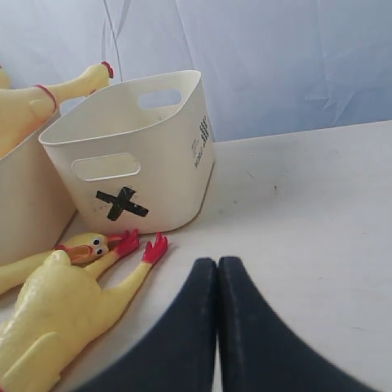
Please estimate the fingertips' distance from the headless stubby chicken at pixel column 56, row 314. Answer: 10.3 inches.
